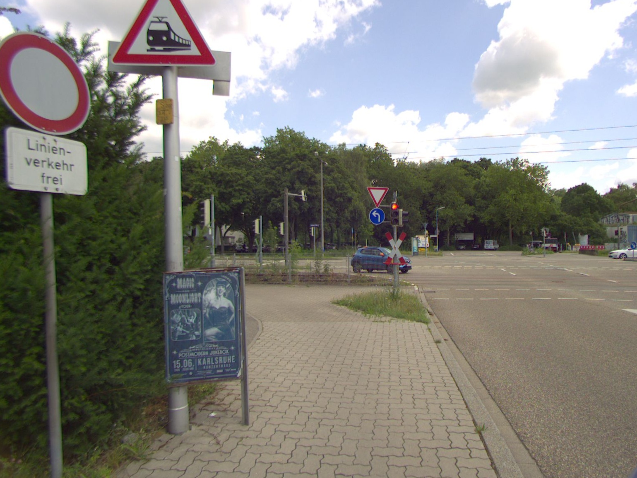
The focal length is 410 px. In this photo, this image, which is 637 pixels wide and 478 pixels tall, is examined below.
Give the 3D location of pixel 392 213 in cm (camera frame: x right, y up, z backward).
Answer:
(1282, 425, -7044)

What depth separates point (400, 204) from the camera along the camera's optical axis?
226 ft

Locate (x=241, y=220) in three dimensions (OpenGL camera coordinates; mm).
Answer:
(-10455, 2440, -57294)

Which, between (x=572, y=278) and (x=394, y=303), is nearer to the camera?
(x=394, y=303)

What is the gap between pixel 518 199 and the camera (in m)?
71.3

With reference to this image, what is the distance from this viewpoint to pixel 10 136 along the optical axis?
99.1 inches

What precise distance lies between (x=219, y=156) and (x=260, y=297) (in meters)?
65.1

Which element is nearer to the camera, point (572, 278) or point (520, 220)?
point (572, 278)

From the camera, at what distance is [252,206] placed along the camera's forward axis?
62390 millimetres

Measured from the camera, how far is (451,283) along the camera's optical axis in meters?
16.7

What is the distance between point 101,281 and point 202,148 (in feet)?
263

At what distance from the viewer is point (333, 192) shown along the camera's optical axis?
56.6 m

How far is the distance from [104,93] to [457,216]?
78663 mm

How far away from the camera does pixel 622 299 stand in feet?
35.3

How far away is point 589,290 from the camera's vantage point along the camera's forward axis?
13253 millimetres

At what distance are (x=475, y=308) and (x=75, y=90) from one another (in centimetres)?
921

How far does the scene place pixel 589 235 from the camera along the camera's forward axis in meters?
66.5

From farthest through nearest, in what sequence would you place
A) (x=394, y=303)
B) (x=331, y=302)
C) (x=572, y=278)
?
(x=572, y=278)
(x=331, y=302)
(x=394, y=303)

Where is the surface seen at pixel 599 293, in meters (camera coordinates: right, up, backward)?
(8.77, -1.63, -12.35)

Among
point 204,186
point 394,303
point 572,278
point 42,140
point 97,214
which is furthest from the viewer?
point 204,186

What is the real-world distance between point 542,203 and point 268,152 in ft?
157

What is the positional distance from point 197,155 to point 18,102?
75376 millimetres

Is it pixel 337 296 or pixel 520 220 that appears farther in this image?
pixel 520 220
